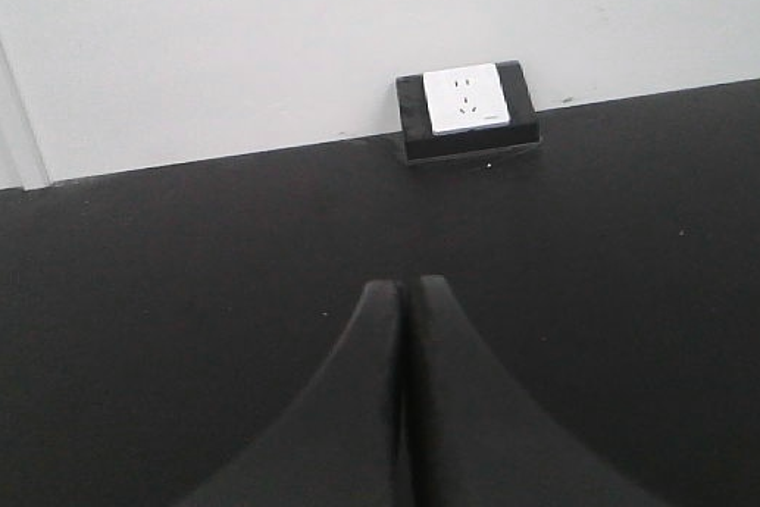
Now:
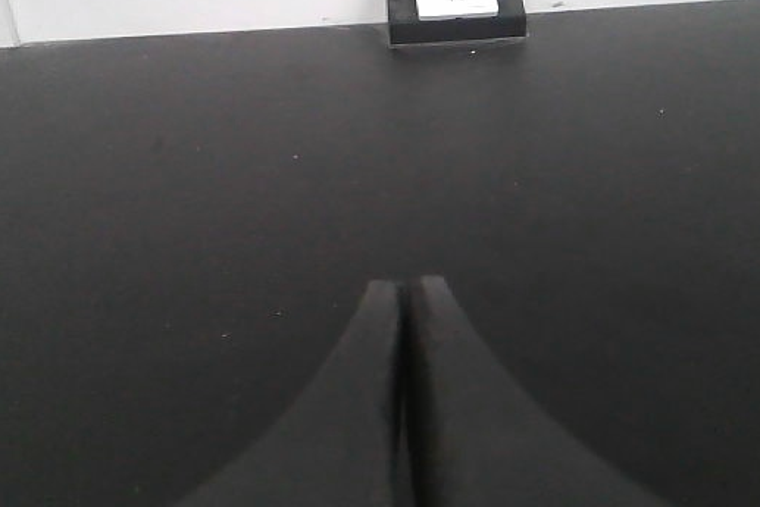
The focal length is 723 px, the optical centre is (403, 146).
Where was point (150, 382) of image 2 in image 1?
out of view
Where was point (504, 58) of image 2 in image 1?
[520, 171]
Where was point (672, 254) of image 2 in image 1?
[704, 423]
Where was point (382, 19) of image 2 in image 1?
[397, 130]
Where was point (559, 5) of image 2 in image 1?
[569, 100]
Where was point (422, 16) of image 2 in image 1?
[436, 131]
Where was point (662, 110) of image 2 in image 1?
[681, 232]
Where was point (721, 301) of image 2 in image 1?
[756, 482]
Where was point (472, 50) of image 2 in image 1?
[488, 163]
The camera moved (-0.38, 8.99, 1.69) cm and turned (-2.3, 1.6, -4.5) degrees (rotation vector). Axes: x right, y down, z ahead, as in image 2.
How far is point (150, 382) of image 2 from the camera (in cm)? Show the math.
Match in image 1: out of view, so can't triangulate
Estimated depth ≈ 32.5 cm
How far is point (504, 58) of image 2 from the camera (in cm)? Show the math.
Match in image 1: (520, 171)
Lens distortion: small
Corrected for the turn = (520, 171) rotated by (2.3, -1.6, 4.5) degrees = (498, 150)
Parallax in y = 150 - 58 = 92 px
Pixels from centre = 150 - 146 = 4 px
Depth = (focal length × move down - pixels from centre × move ahead) / parallax = (723 × 8.99 - 4 × 1.69) / 92 = (6499.77 - 6.76) / 92 = 6493.01 / 92 = 70.6 cm
